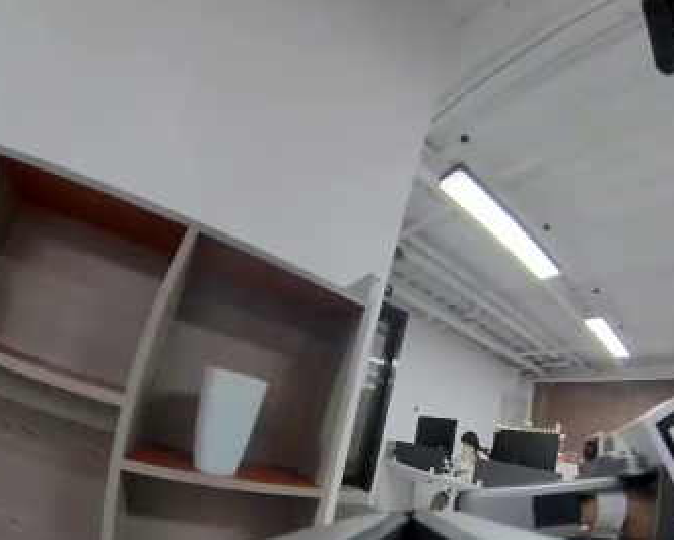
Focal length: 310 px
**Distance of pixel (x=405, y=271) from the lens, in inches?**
Roughly 137.6 in.

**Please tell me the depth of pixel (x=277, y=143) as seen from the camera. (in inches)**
Roughly 25.0 in.

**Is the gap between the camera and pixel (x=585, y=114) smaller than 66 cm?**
No.

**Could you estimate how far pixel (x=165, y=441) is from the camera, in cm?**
Roughly 37.8 cm.

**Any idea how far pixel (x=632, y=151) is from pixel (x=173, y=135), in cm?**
Roughly 218.6 cm.

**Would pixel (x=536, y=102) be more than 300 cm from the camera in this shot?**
No.

